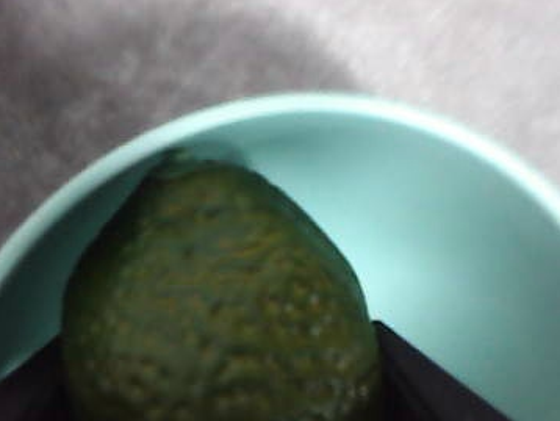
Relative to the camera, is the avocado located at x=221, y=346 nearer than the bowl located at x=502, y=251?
yes
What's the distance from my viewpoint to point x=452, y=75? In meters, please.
0.181 m
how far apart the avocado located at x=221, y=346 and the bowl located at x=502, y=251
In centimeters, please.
8.1 cm
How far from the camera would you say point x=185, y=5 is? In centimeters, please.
16.0 cm
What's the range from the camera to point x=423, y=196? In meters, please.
0.148 m
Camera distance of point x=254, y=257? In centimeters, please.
9.2 cm
